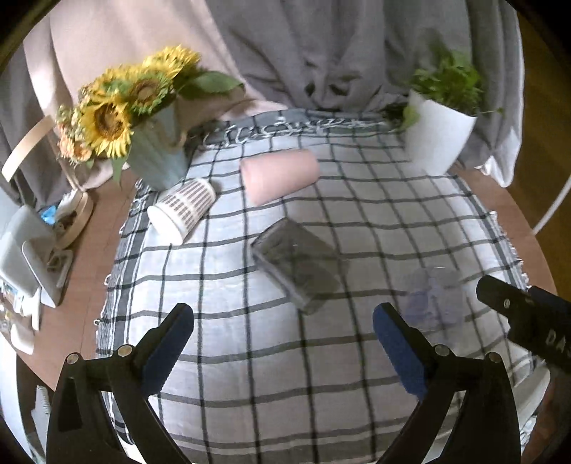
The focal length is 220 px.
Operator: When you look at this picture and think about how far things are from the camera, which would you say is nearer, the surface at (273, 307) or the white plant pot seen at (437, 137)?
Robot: Weighing the surface at (273, 307) against the white plant pot seen at (437, 137) for camera distance, the nearer is the surface at (273, 307).
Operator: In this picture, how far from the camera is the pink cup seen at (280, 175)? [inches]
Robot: The pink cup seen at (280, 175) appears at a camera distance of 11.8 in.
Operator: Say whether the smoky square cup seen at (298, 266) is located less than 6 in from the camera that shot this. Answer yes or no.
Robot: No
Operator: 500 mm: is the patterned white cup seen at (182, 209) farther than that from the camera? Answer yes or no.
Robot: No
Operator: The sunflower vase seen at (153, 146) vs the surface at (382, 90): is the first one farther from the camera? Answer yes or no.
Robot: No
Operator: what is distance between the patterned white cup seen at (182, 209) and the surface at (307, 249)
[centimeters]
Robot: The vector from the patterned white cup seen at (182, 209) to the surface at (307, 249) has a length of 17.9 cm.
